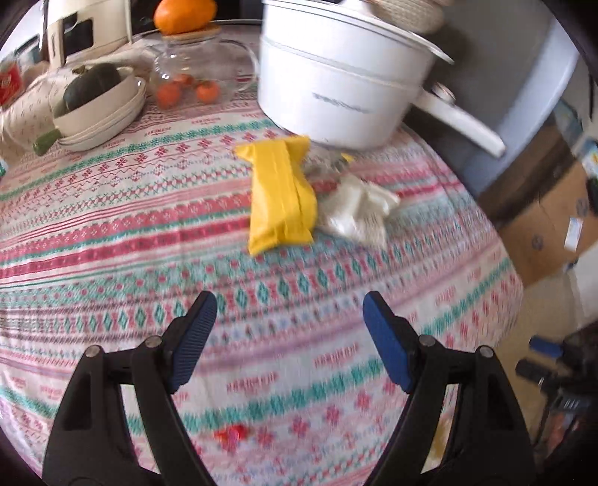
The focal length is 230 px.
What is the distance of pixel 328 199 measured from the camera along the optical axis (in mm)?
213

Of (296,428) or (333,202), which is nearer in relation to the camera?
(296,428)

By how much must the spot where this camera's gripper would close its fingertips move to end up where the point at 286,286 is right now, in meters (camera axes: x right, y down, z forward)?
(-0.002, 0.007, 0.056)

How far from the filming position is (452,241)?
24.0cm

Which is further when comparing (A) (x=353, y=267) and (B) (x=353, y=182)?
(B) (x=353, y=182)

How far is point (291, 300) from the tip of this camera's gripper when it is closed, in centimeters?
5.3

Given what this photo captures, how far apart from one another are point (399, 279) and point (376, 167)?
0.499 feet

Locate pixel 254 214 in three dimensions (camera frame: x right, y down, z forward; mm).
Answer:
(-29, -18, 189)

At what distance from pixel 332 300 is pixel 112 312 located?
0.624 feet

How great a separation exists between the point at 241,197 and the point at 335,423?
222mm

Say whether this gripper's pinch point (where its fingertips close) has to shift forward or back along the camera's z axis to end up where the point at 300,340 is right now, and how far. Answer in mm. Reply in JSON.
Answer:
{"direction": "forward", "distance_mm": 35}

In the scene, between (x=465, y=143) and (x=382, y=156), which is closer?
(x=382, y=156)

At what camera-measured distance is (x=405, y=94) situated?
0.659 feet

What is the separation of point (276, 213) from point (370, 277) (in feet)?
0.342

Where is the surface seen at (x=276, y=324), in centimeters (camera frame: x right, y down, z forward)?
(-1.0, 6.9, 17.0)

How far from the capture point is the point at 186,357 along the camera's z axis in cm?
7.3

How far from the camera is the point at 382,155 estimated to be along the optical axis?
294 millimetres

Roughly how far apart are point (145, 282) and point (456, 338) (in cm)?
30.8

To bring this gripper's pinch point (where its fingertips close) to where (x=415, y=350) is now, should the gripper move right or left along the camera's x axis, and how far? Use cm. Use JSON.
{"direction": "right", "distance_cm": 4.5}

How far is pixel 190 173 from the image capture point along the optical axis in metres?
0.226

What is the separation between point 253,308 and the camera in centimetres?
17.2

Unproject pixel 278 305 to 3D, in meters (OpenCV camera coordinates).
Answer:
(-0.009, 0.055, 0.177)

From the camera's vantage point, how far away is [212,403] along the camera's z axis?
128 mm

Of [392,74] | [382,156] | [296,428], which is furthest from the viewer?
[382,156]

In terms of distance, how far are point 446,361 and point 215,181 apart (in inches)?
9.31

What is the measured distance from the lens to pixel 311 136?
25.8 centimetres

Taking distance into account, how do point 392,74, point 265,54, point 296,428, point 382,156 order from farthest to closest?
point 382,156 → point 265,54 → point 392,74 → point 296,428
